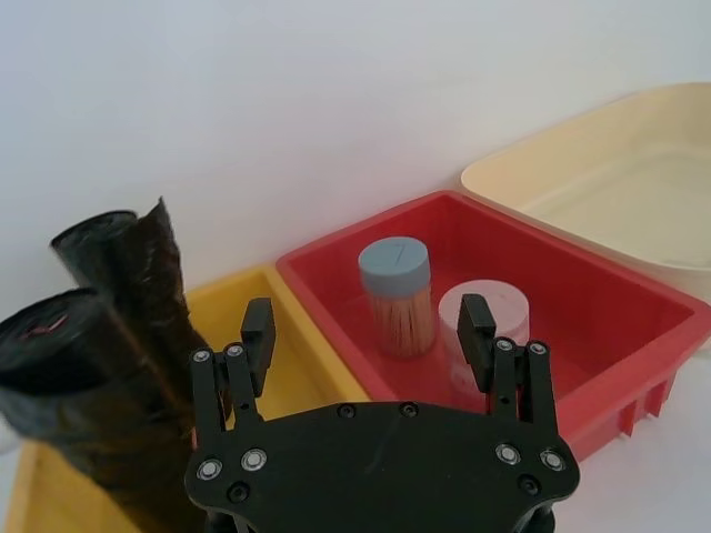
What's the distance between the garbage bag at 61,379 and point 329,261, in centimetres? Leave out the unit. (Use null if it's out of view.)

24.2

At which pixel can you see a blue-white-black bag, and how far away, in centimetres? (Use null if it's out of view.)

null

